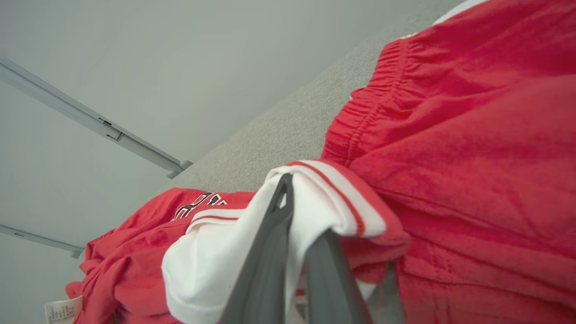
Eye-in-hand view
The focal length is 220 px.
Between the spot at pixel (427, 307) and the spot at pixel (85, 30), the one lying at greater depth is the spot at pixel (85, 30).
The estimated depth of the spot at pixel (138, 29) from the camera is 17.9 inches.
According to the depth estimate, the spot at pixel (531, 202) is 2.5 inches from the camera.
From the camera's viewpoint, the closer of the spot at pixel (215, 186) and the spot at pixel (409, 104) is the spot at pixel (409, 104).
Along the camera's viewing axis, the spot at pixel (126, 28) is 17.8 inches out.
